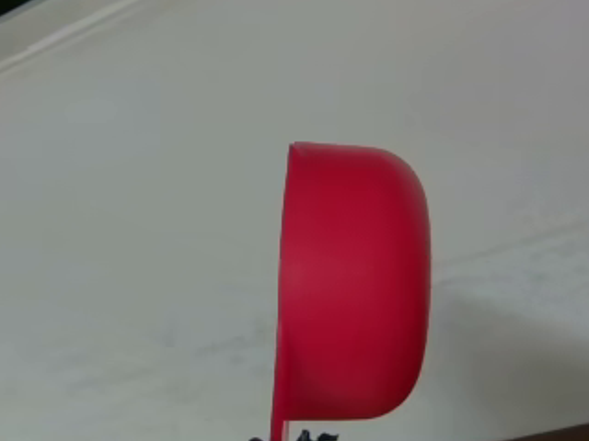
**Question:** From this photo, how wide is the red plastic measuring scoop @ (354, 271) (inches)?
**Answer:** 1.0 in

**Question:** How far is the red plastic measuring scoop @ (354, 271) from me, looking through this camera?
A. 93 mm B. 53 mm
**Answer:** A.

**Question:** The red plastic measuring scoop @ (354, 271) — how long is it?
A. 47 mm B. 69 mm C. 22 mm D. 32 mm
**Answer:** A.

